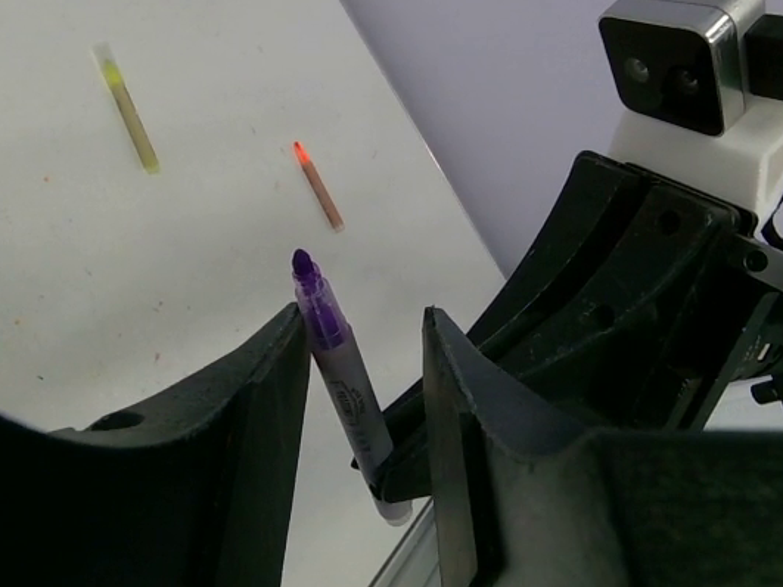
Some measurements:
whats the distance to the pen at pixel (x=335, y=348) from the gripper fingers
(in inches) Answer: approx. 0.7 in
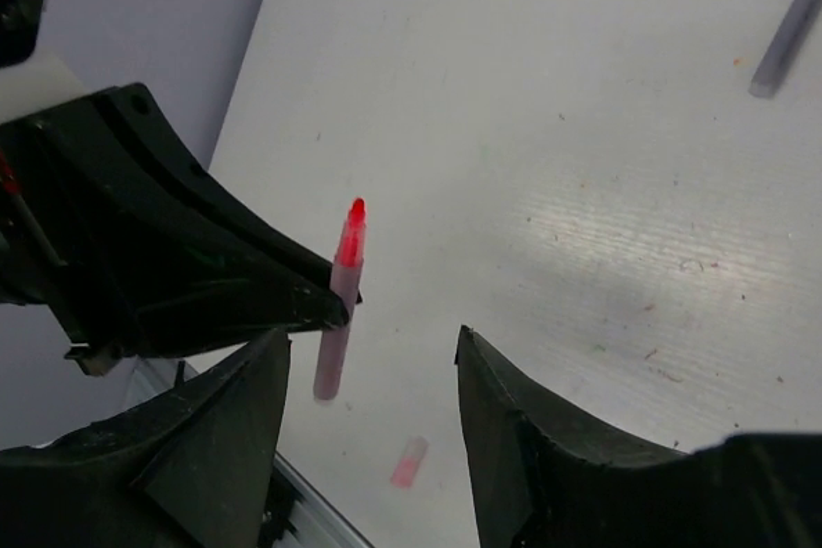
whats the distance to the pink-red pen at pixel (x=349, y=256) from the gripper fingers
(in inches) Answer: approx. 2.1 in
